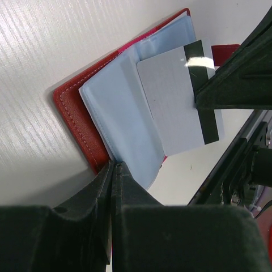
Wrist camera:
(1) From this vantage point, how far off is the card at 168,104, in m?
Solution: 0.174 m
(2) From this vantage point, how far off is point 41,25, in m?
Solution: 0.111 m
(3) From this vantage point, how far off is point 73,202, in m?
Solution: 0.079 m
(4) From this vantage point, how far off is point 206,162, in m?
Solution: 0.272 m
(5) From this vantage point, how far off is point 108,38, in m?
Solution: 0.144 m
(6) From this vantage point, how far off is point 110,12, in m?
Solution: 0.143 m
